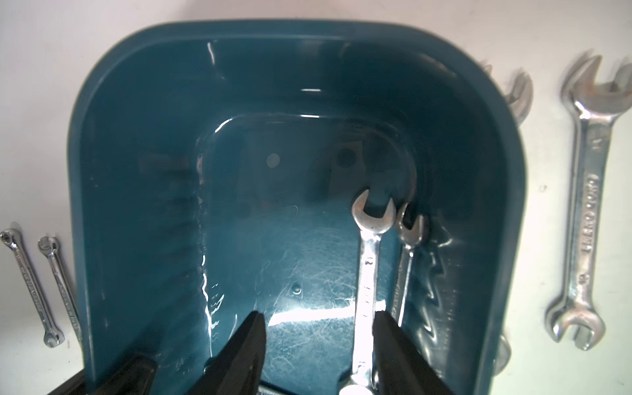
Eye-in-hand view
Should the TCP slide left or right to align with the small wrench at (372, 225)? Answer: Confirmed: right.
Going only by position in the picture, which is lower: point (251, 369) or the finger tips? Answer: Point (251, 369) is lower in the picture.
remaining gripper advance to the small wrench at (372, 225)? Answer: 5.3 cm forward.
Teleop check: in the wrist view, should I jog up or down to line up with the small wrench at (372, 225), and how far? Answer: That's 1.1 cm up, gripper frame.
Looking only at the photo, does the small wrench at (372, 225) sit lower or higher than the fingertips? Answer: In the photo, the small wrench at (372, 225) appears higher than the fingertips.
